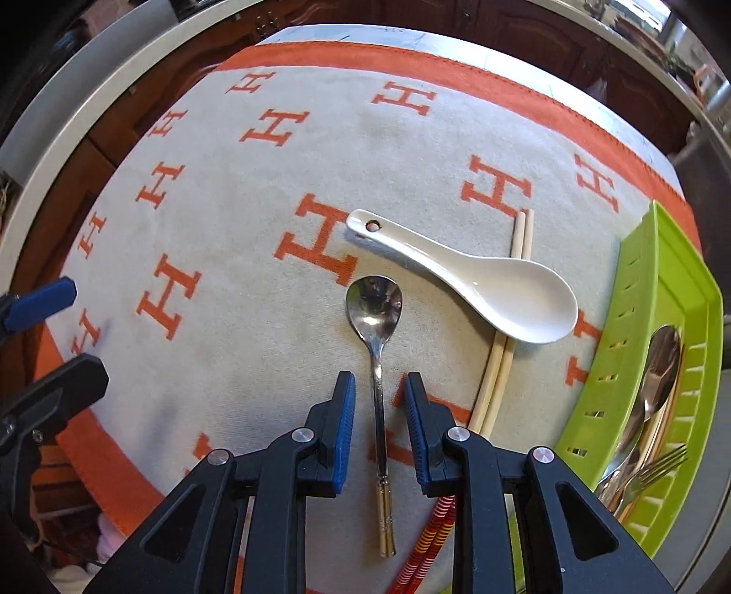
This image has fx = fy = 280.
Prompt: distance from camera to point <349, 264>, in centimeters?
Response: Approximately 13.9 centimeters.

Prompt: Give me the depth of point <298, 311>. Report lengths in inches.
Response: Approximately 5.2 inches.

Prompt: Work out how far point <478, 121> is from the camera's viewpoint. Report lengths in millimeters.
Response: Approximately 167 millimeters.

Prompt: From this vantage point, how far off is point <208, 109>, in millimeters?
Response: Approximately 182 millimeters.

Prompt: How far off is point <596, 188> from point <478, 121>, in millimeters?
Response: Approximately 107 millimeters.

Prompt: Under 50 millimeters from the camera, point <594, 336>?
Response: No.

